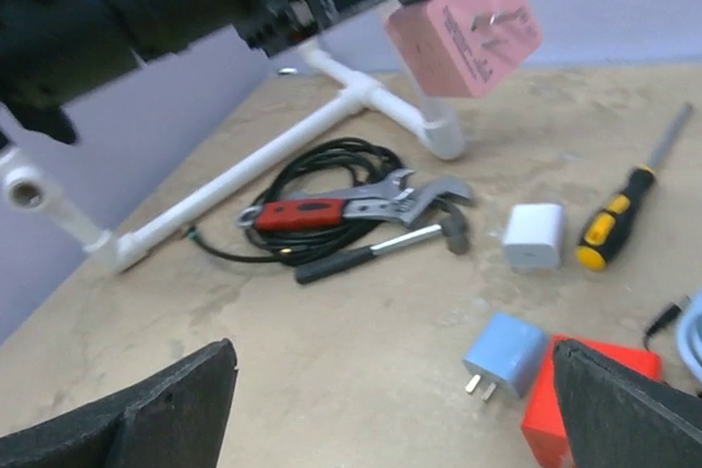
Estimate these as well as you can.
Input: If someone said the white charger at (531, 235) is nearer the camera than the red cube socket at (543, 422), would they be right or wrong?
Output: wrong
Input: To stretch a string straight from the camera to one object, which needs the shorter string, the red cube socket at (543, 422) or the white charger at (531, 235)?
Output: the red cube socket
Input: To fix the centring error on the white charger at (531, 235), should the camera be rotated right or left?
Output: right
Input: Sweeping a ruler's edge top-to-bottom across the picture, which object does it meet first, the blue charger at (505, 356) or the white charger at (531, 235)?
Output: the white charger
